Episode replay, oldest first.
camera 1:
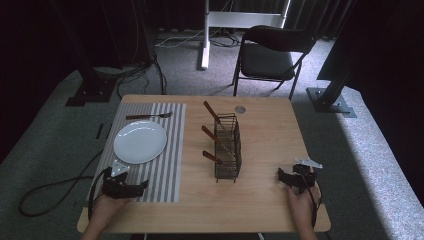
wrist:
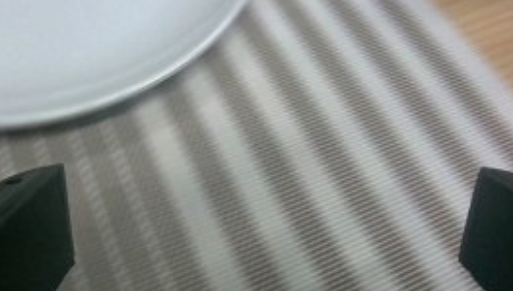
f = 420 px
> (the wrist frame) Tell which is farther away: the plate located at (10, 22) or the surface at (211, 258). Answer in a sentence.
The plate located at (10, 22), it's more distant.
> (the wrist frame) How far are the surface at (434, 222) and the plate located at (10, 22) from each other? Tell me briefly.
Approximately 190 millimetres.
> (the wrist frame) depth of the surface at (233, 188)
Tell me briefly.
Looks like 153 millimetres.
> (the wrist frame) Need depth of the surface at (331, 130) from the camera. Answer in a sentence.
The camera is 170 millimetres from the surface at (331, 130).
